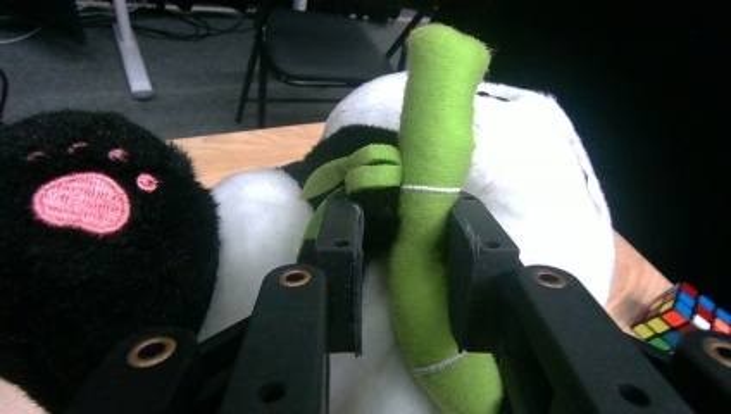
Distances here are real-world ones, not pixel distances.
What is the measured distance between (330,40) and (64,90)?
977 millimetres

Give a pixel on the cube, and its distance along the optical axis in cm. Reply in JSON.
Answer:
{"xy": [681, 314], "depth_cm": 37.4}

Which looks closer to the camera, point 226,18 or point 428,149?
point 428,149

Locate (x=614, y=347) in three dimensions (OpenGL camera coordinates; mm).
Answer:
(35, -20, -53)

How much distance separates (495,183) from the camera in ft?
0.332

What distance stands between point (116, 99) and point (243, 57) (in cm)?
61.0

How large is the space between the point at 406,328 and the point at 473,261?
2.8 centimetres

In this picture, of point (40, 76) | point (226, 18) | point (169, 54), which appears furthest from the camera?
point (226, 18)

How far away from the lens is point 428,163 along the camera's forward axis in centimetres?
8.4

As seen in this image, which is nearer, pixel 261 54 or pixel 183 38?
pixel 261 54

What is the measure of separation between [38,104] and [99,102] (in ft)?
0.549

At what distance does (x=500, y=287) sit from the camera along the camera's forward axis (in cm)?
7.4

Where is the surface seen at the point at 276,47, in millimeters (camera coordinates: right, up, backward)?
(-242, 435, -1015)

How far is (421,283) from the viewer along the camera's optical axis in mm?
90

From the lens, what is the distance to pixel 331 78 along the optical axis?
3.316 ft

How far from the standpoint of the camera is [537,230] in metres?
0.099

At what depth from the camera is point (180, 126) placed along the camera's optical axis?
1343mm

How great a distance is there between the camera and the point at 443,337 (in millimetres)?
88
